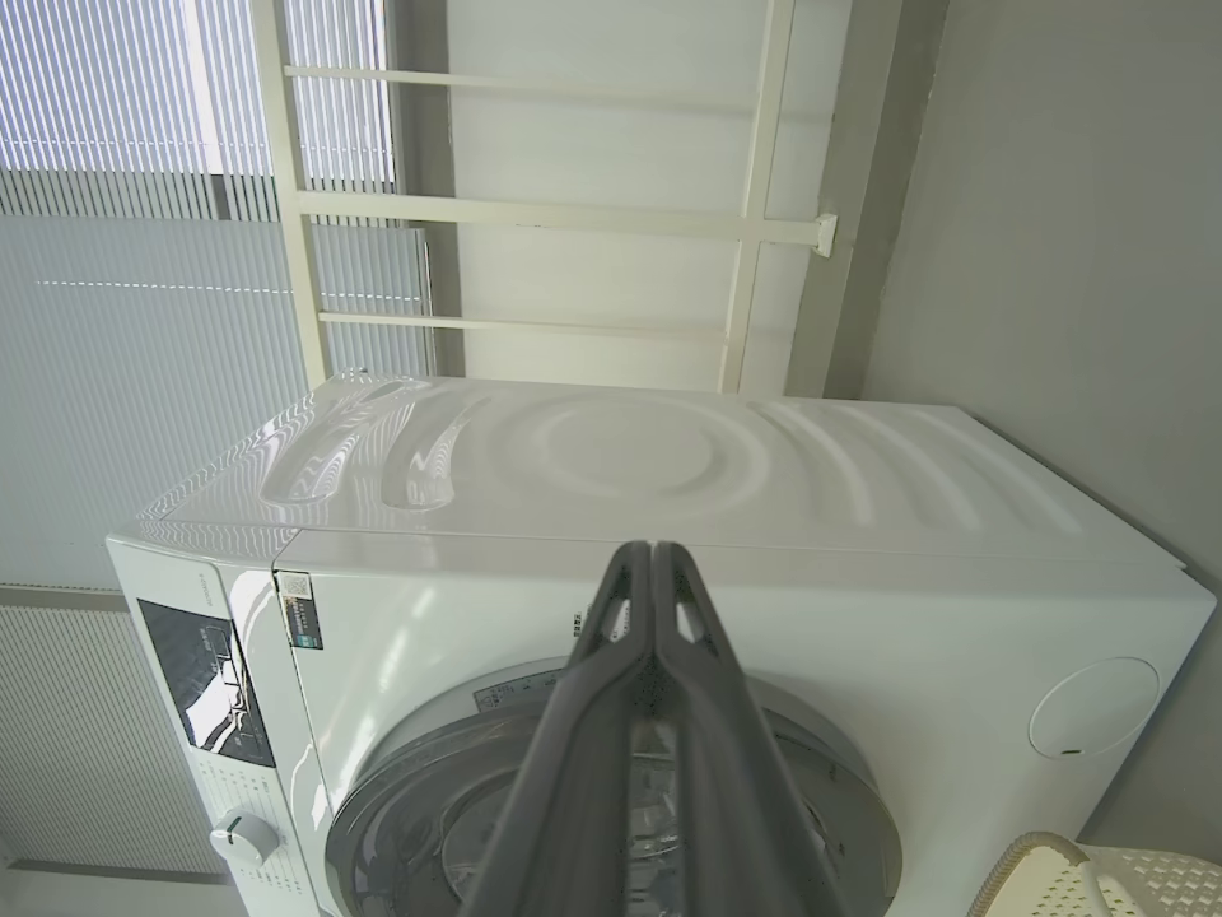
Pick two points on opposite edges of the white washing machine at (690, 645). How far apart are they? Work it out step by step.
True size: about 75.9 cm
Edge pixels: (144, 645), (1190, 645)
Size in the image = 1190 - 144 = 1046 px
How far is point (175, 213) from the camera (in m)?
1.121
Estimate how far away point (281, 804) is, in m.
0.509
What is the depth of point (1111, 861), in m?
0.389
